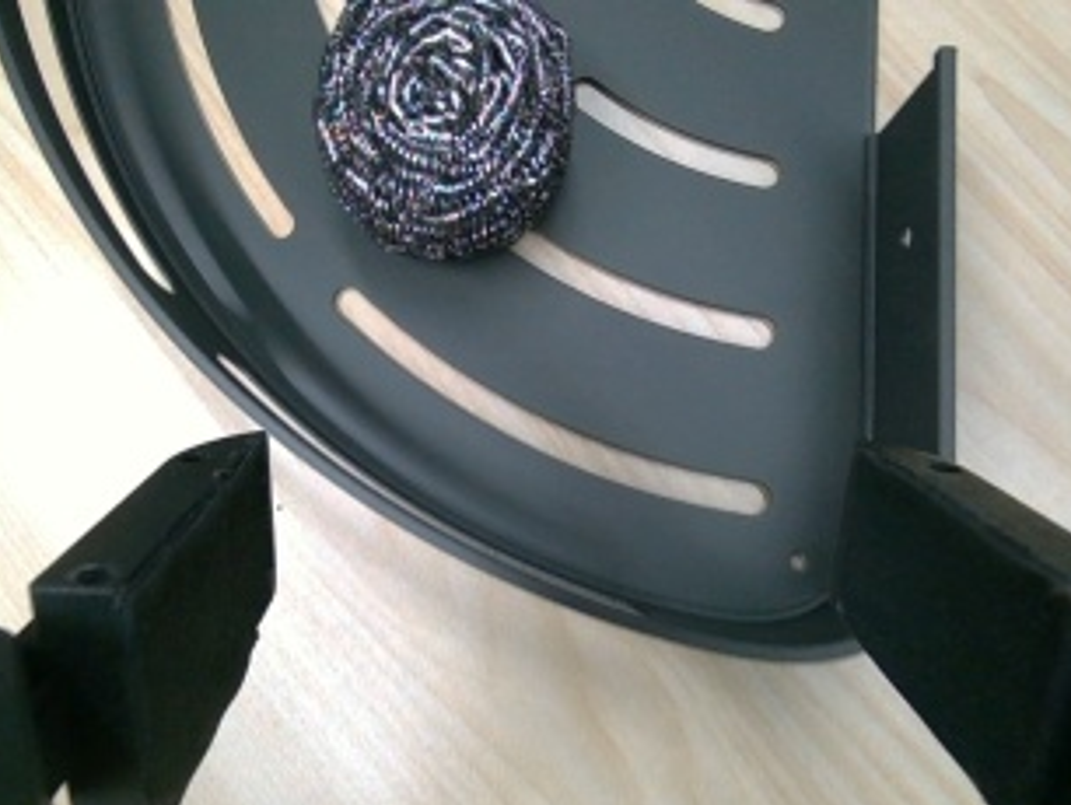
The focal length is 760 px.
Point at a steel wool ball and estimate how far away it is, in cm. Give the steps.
Pixel: (470, 134)
Edge pixels: (316, 131), (568, 131)
Size in pixels = 568 - 316 = 252 px
Real size ≈ 5.5 cm
Distance = focal length * real size / size in pixels = 760 * 5.5 / 252 = 16.6 cm
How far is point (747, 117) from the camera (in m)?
0.191
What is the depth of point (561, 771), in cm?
18.3
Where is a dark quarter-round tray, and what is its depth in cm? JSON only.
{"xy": [789, 225], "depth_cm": 18.8}
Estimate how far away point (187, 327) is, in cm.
16.9
